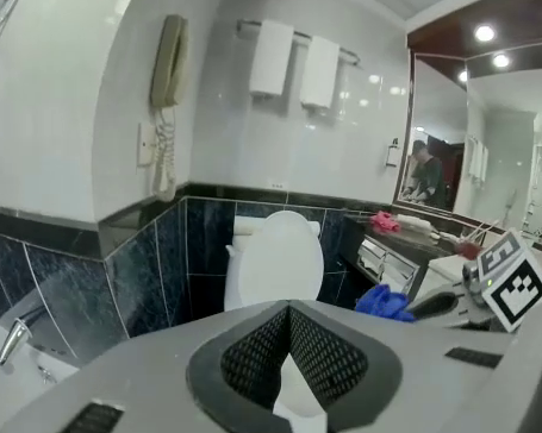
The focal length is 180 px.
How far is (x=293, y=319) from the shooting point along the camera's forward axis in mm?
98

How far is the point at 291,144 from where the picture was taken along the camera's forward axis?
31.01 inches

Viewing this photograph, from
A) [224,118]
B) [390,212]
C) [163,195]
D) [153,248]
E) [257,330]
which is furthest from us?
[390,212]

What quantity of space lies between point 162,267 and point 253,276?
318 mm

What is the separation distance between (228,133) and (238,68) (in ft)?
0.99

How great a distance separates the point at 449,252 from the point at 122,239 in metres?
1.03

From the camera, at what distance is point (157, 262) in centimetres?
48.2

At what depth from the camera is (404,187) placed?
943 millimetres

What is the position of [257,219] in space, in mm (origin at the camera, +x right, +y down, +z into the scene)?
(-61, 14, 830)

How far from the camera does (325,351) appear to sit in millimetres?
71

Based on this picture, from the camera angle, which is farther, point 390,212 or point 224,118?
point 390,212

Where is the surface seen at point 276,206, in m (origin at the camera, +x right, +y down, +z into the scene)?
(0.028, -0.049, 0.861)

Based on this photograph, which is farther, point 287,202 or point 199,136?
point 287,202

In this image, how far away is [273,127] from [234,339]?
81.7 centimetres

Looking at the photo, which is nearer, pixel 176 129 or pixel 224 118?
pixel 176 129

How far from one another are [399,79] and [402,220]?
871 mm

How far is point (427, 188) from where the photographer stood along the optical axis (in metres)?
0.87

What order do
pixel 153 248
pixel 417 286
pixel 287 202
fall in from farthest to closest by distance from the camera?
pixel 287 202 > pixel 417 286 > pixel 153 248

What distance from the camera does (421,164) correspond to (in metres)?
0.87

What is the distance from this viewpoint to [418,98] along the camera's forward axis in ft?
2.57

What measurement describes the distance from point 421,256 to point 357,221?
15.17 inches

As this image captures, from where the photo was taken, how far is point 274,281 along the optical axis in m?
0.69

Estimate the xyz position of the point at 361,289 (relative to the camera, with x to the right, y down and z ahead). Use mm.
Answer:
(645, 538, 1161)
